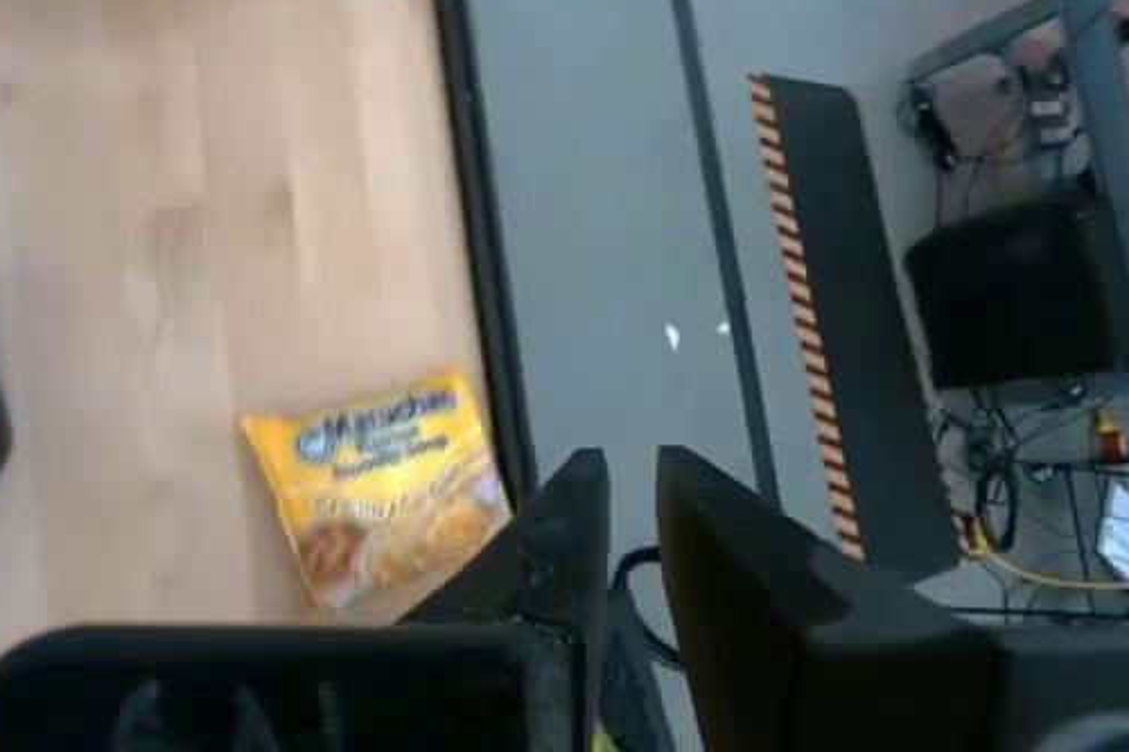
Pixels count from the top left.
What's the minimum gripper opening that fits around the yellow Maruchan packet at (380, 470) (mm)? About 124 millimetres, judging by the image.
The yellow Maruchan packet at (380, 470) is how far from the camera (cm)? Estimated at 41.0 centimetres.
